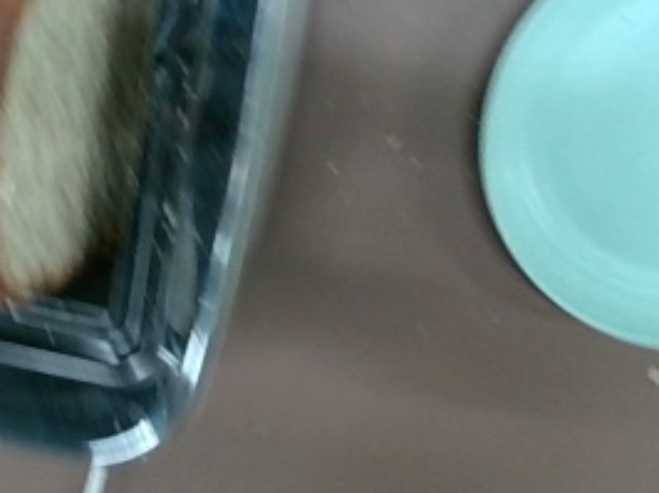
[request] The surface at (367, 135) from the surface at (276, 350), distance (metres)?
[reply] Roughly 0.125 m.
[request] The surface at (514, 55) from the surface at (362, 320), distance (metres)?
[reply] Roughly 0.154 m.
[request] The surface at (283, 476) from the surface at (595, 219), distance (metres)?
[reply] Roughly 0.215 m.
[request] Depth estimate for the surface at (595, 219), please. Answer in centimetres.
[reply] About 46.4 cm.
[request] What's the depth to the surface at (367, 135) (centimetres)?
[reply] Estimated at 46.2 cm.
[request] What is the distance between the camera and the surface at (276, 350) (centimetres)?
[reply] Looks like 50.5 cm.
